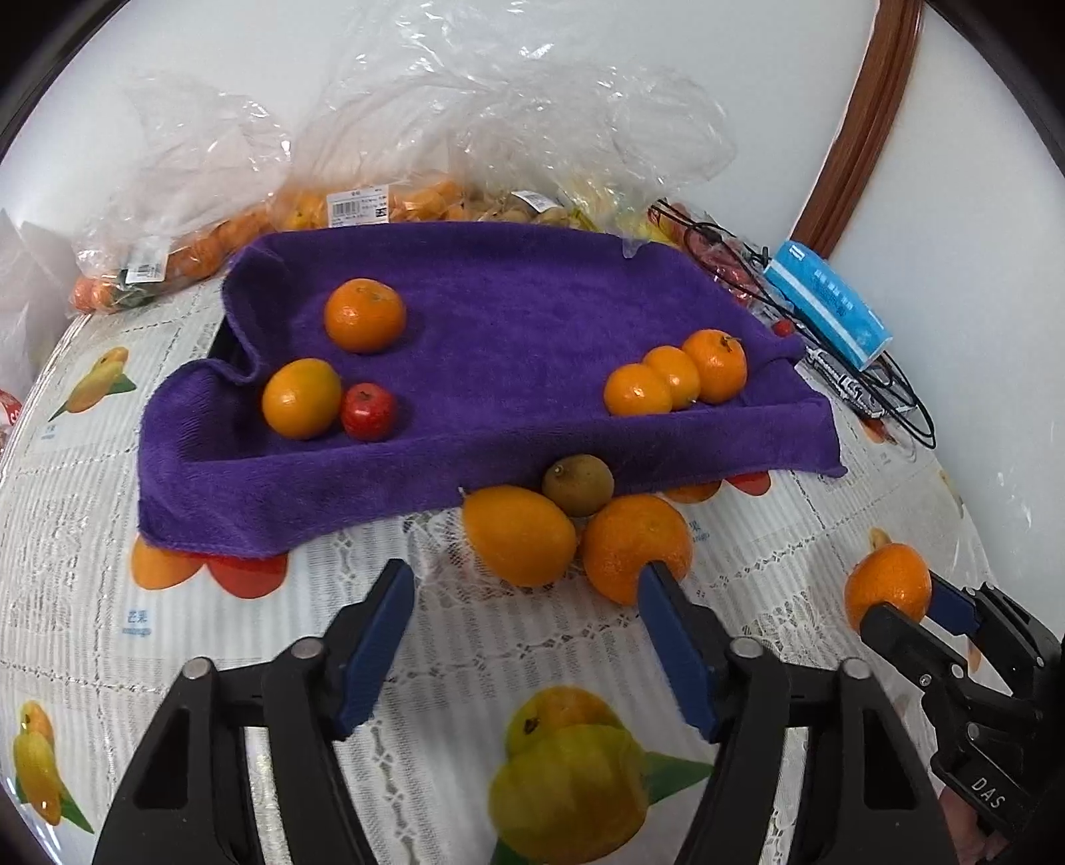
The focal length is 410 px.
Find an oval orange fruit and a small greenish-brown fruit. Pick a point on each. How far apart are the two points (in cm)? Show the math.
Oval orange fruit: pixel (518, 542), depth ≈ 13.0 cm
Small greenish-brown fruit: pixel (579, 485), depth ≈ 14.3 cm
Gap across the image ≈ 2.8 cm
Depth gap = 14.3 - 13.0 = 1.3 cm
Distance = √(gap across the image² + depth gap²) = √(2.8² + 1.3²) = 3.1 cm
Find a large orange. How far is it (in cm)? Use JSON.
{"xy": [636, 545], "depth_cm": 13.2}
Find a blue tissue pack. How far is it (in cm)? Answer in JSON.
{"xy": [830, 309], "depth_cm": 32.1}
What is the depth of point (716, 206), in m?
0.46
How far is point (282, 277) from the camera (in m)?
0.20
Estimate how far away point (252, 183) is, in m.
0.17
